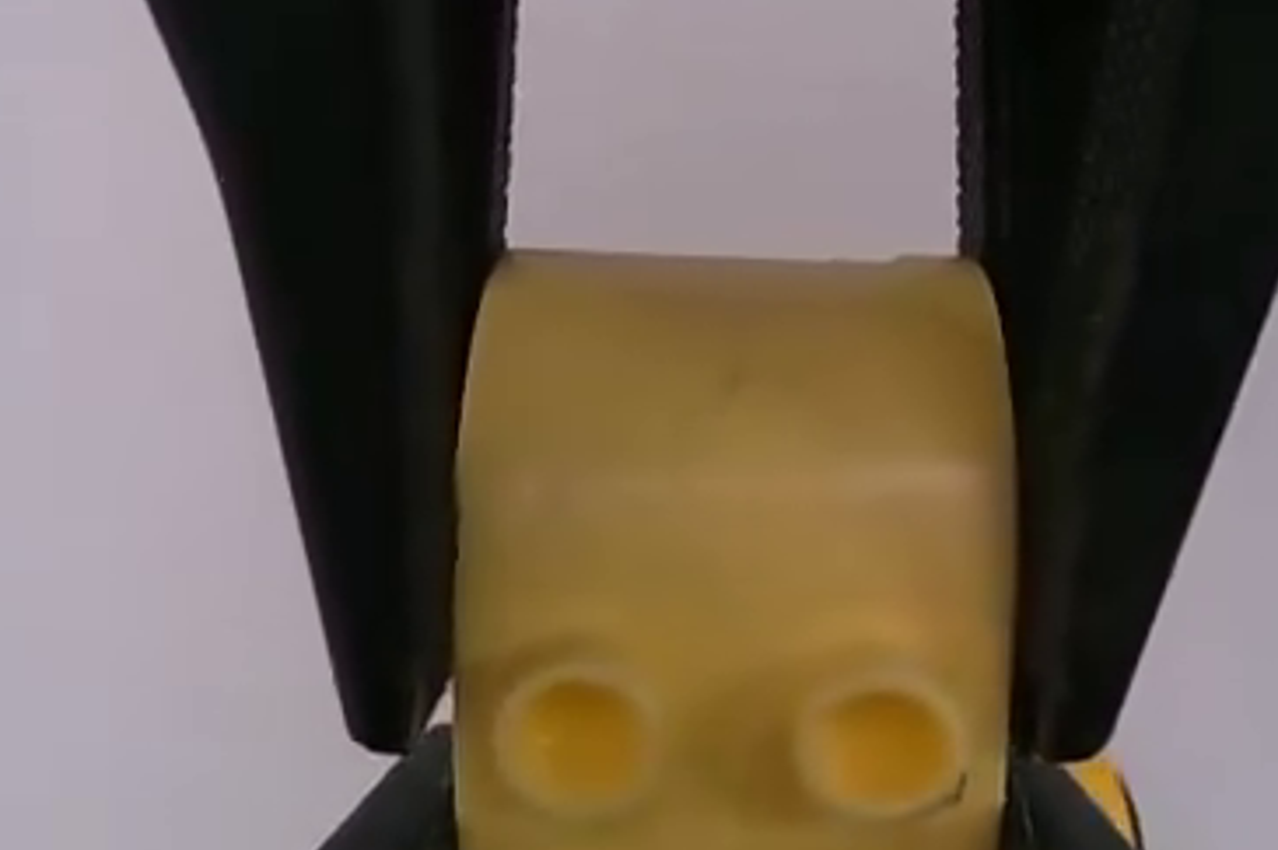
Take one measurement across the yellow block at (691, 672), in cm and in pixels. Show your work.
True span ~ 3.2 cm
Opposite edges: (456, 668), (1009, 678)
Span in pixels = sqrt((1009 - 456)**2 + (678 - 668)**2) = 553 px
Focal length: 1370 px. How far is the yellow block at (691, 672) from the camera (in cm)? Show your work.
Distance = focal length * true span / span in pixels = 1370 * 3.2 / 553 = 7.9 cm
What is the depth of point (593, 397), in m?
0.079
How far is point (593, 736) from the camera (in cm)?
7.7
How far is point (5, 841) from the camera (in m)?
0.307
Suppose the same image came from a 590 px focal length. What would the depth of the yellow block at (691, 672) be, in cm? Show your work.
Distance = focal length * true span / span in pixels = 590 * 3.2 / 553 = 3.4 cm
